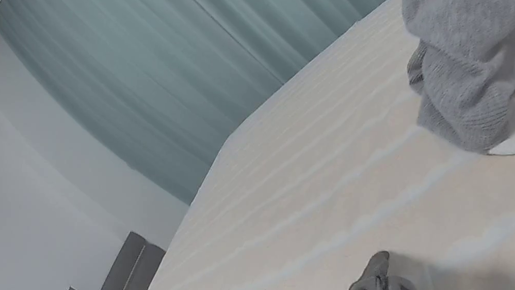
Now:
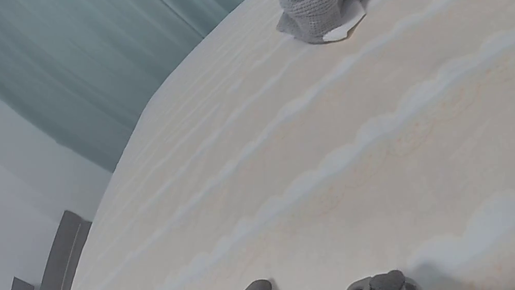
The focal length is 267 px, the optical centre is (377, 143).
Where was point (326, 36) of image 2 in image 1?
[493, 150]
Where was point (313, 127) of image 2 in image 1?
[510, 287]
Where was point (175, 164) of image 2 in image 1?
[279, 254]
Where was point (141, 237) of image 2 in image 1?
out of view
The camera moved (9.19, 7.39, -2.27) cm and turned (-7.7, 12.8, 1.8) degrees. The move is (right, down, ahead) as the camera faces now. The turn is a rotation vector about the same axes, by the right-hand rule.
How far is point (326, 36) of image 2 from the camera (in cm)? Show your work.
Match in image 1: (493, 150)
Lens distortion: too large to triangulate
Depth by eye ≈ 23.7 cm
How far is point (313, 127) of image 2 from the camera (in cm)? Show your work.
Match in image 1: (510, 287)
Lens distortion: too large to triangulate
Depth by eye ≈ 18.3 cm
